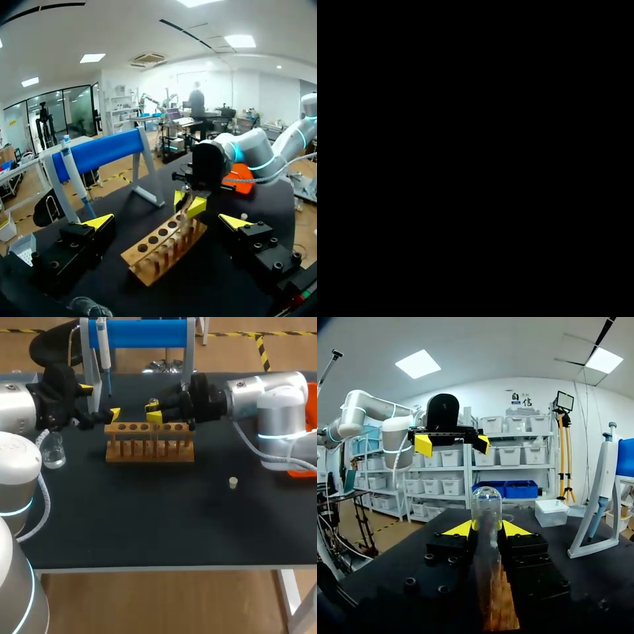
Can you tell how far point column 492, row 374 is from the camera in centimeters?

204

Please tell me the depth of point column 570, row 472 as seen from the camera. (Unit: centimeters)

165

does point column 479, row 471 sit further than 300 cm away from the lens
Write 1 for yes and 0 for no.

0

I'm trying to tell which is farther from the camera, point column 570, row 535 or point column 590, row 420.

point column 590, row 420

